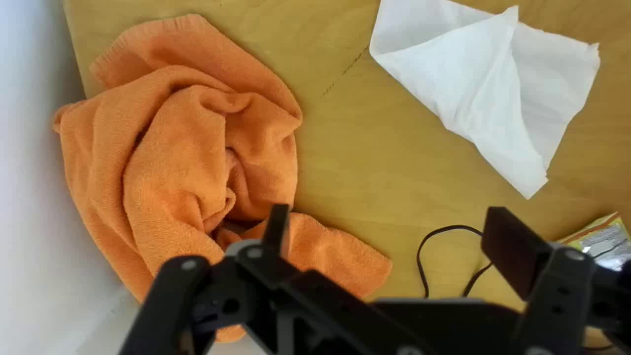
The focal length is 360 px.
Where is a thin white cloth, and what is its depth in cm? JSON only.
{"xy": [498, 74], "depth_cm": 34.7}
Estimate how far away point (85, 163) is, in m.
0.38
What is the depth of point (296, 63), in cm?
37.4
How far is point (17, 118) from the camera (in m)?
0.40
